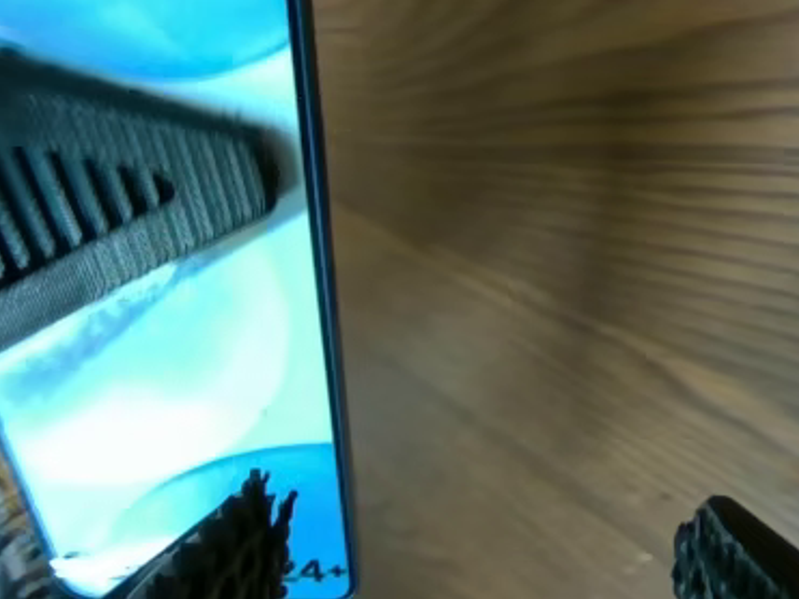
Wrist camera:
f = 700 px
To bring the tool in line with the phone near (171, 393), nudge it left.
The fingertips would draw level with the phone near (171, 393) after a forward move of 0.047 metres.
